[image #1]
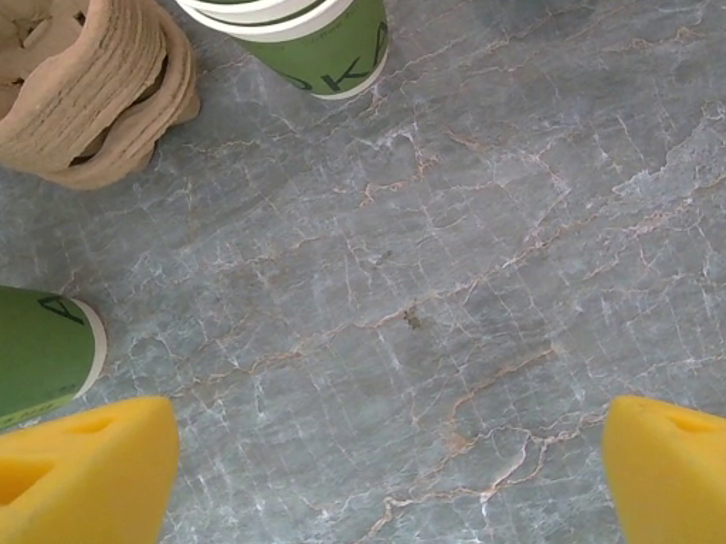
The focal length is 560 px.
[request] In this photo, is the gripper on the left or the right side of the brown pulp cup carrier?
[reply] right
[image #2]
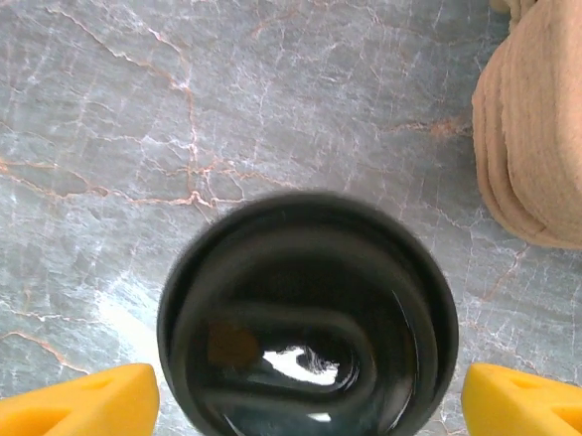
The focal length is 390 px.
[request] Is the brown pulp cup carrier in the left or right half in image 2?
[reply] right
